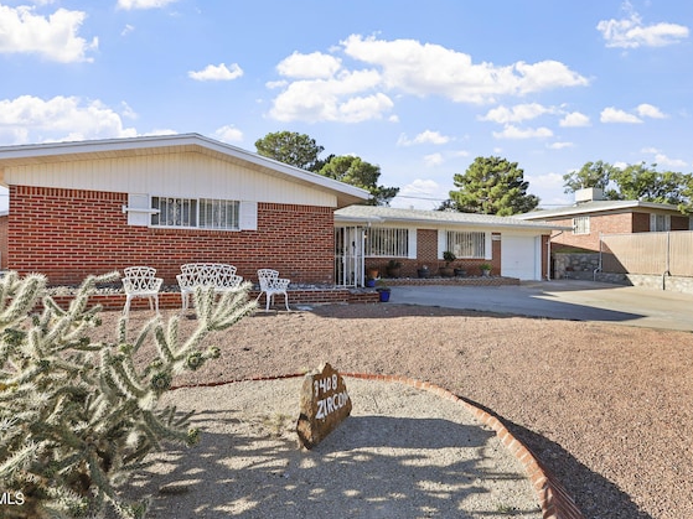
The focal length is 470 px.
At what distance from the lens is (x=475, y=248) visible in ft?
66.1

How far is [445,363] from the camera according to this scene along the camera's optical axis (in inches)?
231

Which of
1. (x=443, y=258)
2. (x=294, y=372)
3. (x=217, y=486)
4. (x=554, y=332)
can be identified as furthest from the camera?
(x=443, y=258)

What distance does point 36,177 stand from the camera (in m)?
9.31

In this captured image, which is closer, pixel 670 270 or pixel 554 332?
pixel 554 332

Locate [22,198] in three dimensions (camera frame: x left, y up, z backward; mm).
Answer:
(6461, 1212, -9187)

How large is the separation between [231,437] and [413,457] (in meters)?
1.34

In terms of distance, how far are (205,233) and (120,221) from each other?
1789 mm

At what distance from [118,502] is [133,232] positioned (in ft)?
29.4

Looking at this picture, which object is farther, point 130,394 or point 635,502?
point 635,502

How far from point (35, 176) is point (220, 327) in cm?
903

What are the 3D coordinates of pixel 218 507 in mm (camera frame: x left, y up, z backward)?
(717, -1391, -2613)

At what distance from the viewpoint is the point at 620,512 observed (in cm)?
307

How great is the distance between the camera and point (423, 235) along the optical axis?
19.0 meters

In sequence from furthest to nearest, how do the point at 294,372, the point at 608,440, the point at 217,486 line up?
the point at 294,372
the point at 608,440
the point at 217,486

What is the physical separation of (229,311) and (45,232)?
8768mm

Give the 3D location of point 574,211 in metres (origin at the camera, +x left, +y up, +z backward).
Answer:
(-12.33, 2.62, -25.66)

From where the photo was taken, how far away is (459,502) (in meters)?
2.74

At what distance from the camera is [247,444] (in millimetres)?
3367

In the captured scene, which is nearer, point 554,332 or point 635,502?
point 635,502

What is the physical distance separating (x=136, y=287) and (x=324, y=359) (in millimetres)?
4912

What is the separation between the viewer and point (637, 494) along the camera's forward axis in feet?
10.7

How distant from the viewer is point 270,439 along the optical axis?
3.45m
